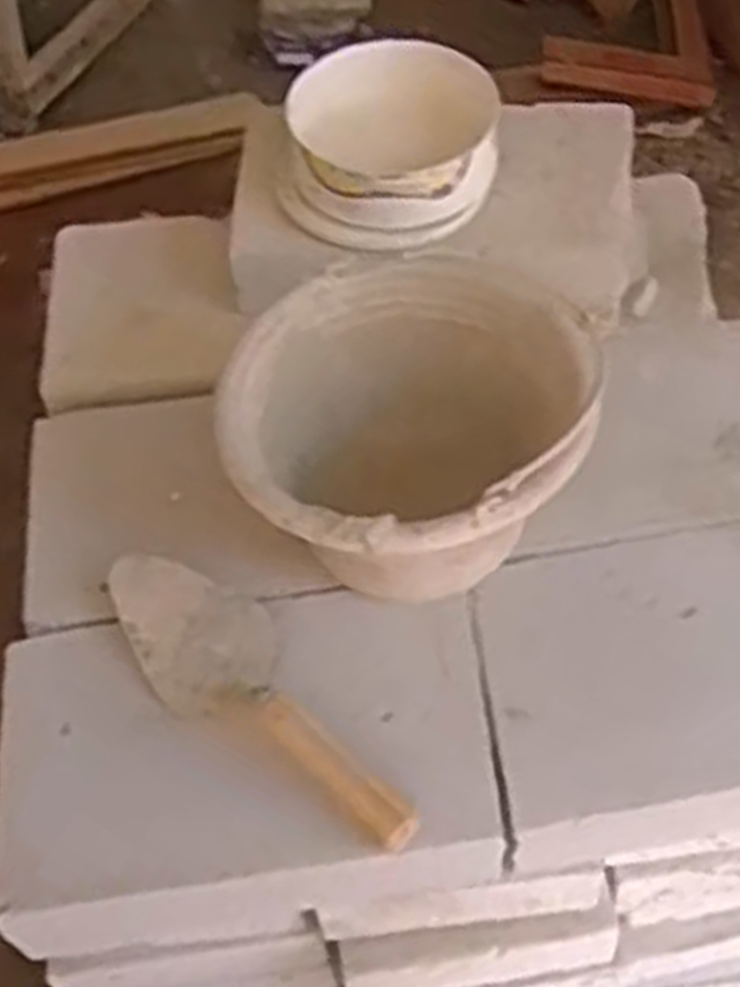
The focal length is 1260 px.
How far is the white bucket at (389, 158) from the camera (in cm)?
105.0
